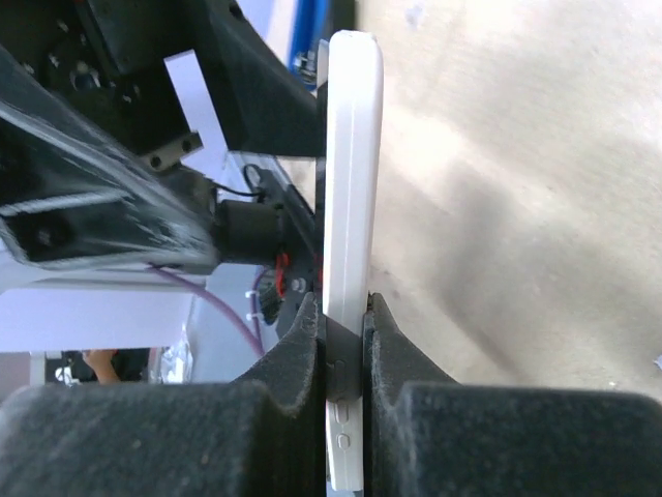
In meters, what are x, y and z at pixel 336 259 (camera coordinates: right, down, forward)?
(0.001, 0.003, 0.107)

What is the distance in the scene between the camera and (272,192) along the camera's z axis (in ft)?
1.617

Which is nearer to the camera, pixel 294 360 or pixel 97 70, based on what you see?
pixel 294 360

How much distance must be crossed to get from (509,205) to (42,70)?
0.674ft

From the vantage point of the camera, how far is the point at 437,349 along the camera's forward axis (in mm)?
255

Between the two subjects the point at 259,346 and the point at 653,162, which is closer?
the point at 653,162

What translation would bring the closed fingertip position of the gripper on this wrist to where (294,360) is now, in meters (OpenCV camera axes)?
(-0.012, 0.004, -0.061)

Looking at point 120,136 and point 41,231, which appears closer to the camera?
point 41,231

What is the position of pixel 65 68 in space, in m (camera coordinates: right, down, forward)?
(-0.104, -0.070, 0.181)

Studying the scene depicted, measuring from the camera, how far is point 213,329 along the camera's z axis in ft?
2.342

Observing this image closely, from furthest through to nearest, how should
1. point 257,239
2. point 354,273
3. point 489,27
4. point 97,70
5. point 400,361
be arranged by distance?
point 257,239 > point 489,27 > point 97,70 > point 354,273 > point 400,361

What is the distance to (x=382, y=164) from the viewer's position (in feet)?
1.050

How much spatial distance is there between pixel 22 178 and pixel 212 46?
0.094m

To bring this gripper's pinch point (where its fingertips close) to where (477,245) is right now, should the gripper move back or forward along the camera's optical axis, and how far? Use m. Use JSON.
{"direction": "forward", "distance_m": 0.083}

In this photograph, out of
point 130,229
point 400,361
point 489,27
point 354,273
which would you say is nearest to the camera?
point 400,361

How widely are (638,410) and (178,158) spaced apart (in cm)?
22.3

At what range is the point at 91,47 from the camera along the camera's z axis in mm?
184

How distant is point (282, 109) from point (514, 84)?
11.5 centimetres

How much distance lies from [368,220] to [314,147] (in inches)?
4.02

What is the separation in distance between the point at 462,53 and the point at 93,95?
19.0 centimetres

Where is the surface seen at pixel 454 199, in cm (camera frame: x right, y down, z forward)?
(7.0, -2.8, 25.0)

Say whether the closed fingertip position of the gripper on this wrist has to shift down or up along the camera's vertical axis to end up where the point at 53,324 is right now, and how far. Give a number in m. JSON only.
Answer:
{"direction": "down", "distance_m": 0.130}

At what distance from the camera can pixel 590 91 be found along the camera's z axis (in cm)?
18.1

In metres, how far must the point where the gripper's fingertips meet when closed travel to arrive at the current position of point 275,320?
0.330

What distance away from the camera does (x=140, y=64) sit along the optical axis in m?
0.195

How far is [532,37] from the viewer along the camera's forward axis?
209 mm

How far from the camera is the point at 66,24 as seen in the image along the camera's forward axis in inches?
7.05
